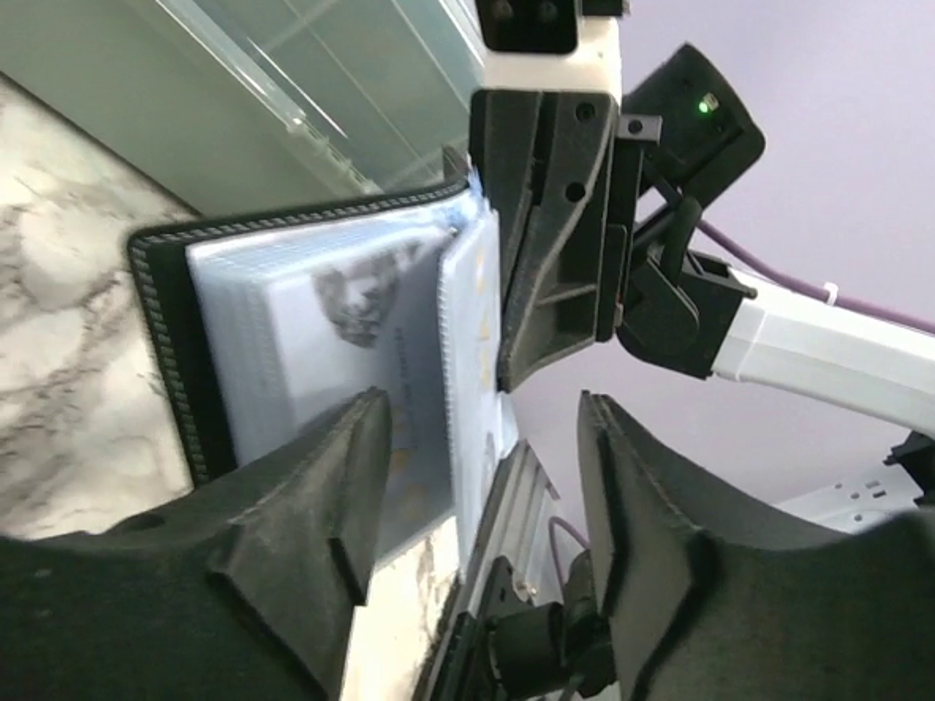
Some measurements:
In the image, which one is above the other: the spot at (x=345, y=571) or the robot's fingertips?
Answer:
The robot's fingertips.
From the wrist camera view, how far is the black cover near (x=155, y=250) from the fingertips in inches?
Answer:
3.2 inches.
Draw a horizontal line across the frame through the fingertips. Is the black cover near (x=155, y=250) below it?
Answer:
No.
